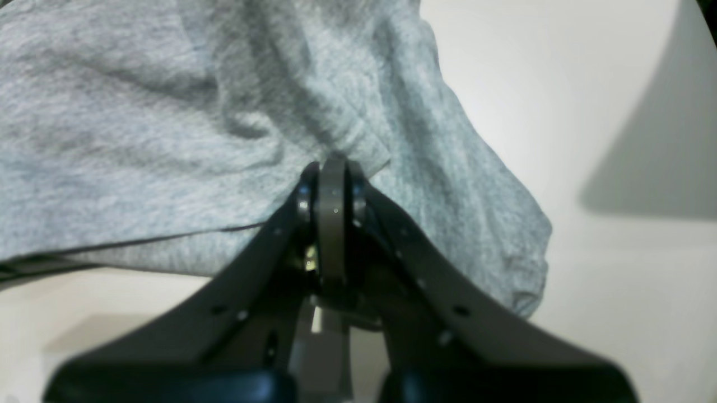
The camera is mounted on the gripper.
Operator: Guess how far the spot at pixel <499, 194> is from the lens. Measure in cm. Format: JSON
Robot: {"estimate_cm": 12.2}
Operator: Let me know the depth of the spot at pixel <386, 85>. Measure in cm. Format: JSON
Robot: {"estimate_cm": 12.6}
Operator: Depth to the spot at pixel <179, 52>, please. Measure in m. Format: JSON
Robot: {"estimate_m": 0.121}
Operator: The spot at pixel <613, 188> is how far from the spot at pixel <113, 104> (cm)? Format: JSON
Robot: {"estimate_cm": 21.6}
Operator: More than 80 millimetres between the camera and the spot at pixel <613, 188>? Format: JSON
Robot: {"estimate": true}
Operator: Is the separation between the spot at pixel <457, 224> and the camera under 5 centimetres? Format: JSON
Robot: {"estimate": false}
